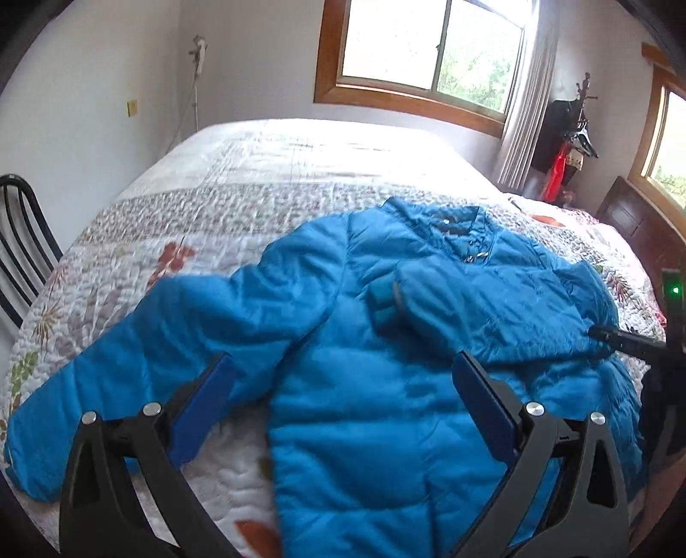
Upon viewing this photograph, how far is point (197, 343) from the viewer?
0.180 m

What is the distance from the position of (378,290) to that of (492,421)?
18.2 cm

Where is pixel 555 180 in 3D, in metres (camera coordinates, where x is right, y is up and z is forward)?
(1.725, 0.836, 1.524)

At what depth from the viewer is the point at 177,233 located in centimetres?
32.7

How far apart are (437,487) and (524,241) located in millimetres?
400

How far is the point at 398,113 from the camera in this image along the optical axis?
1.487m

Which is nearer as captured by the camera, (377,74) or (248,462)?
(248,462)

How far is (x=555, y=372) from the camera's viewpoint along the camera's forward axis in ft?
0.634

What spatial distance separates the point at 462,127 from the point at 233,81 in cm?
159.9

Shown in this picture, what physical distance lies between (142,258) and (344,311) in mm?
292

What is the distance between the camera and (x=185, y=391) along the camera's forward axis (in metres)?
0.074

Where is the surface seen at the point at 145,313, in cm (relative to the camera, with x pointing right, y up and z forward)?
(-18.8, -2.9, 19.7)

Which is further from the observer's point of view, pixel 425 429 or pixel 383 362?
pixel 383 362

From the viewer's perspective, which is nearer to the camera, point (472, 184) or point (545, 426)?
point (545, 426)

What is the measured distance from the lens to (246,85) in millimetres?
1217

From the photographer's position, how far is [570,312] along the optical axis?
25.3 cm

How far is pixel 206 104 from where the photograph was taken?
4.004 feet
